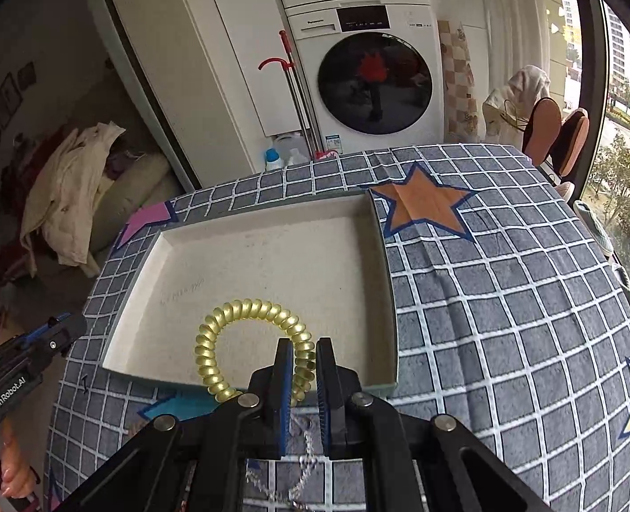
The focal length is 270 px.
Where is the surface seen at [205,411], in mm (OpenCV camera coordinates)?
(-94, 134, 195)

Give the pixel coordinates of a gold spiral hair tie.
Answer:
(247, 313)

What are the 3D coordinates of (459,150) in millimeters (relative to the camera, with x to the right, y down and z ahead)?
(235, -175, 376)

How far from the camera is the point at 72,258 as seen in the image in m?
0.75

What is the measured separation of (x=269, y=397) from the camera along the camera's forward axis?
71 mm

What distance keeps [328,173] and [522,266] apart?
11.31 inches

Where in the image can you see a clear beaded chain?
(305,474)

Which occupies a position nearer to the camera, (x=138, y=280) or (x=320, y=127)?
(x=138, y=280)

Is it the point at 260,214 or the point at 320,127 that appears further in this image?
the point at 320,127

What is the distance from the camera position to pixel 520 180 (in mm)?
309

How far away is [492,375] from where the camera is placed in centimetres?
16.6

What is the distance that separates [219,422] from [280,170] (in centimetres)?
41.9

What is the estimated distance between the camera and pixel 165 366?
231mm

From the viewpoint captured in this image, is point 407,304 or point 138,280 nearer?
point 407,304

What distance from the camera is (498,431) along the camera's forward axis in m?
0.14

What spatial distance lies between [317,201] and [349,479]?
0.893 ft

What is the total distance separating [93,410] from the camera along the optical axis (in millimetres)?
204

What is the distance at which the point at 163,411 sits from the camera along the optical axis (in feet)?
0.66

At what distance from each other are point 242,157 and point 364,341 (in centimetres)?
97.6
